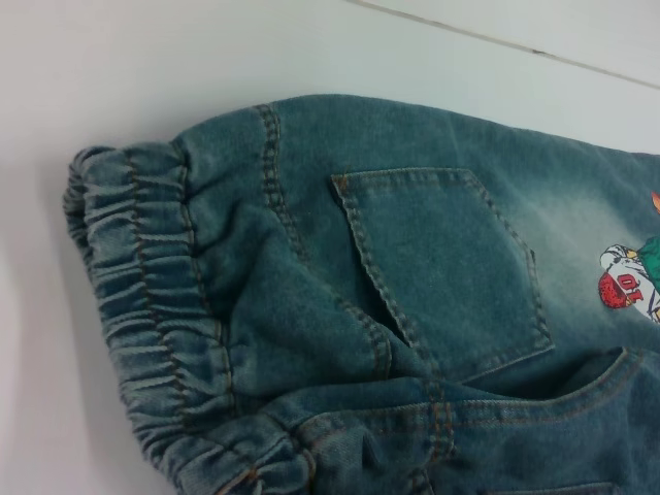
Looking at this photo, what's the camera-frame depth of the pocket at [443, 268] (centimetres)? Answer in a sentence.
The pocket at [443, 268] appears at a camera distance of 33 cm.
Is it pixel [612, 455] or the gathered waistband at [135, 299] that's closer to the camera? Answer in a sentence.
Of the two, pixel [612, 455] and the gathered waistband at [135, 299], the one nearest the camera is the gathered waistband at [135, 299].
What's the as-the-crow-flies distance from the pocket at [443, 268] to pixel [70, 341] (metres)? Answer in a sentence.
As the crow flies, the pocket at [443, 268] to pixel [70, 341] is 0.19 m.
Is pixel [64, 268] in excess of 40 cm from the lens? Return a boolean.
false
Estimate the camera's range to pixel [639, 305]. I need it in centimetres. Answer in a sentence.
The estimated depth of pixel [639, 305] from the camera is 41 cm.
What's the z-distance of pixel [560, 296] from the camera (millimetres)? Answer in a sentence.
In this image, the depth of pixel [560, 296] is roughly 369 mm.
